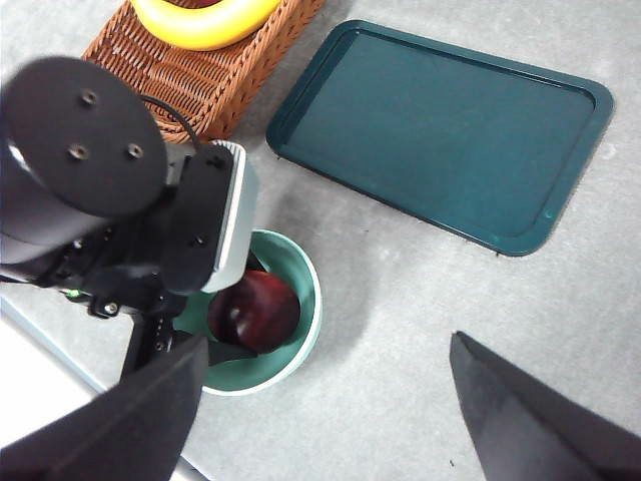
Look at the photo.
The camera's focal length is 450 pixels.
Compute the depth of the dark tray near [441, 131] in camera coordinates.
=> Approximately 38.8 cm.
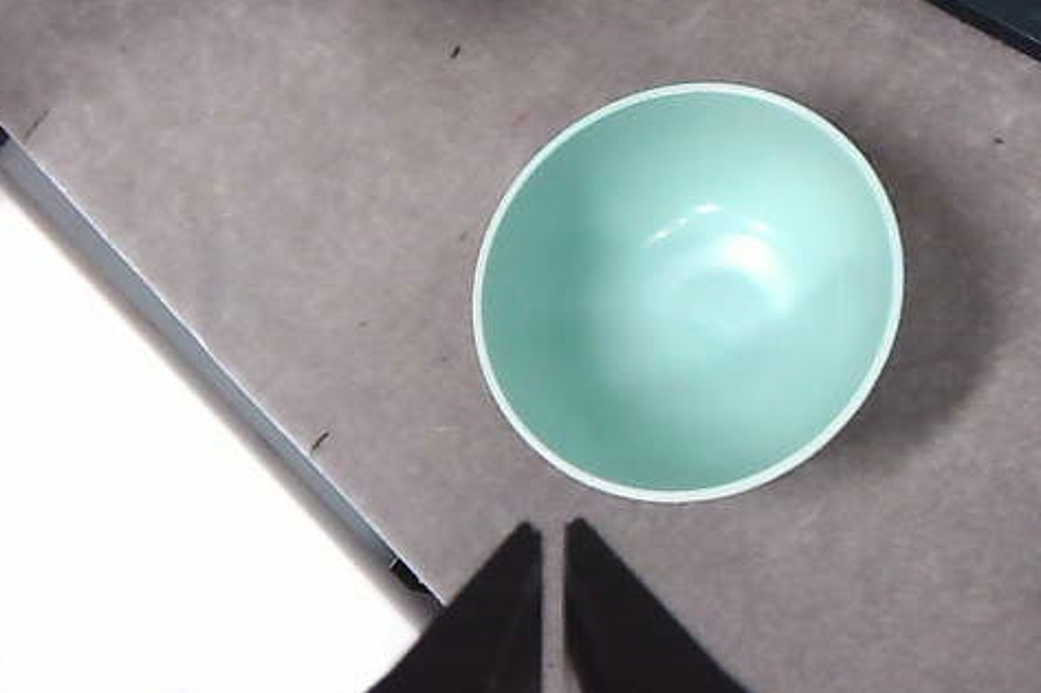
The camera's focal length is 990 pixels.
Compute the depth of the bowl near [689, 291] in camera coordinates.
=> Approximately 32.4 cm.
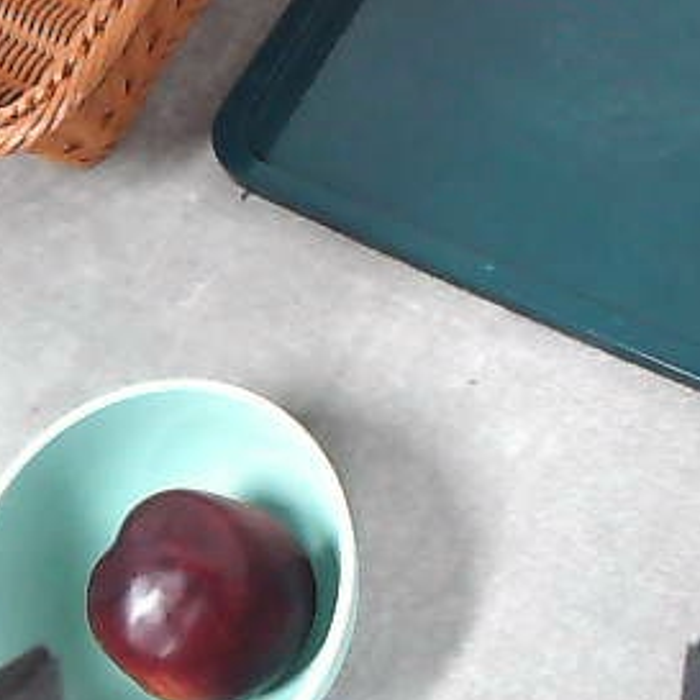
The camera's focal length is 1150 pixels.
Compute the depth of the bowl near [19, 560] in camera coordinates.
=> Approximately 34.3 cm.
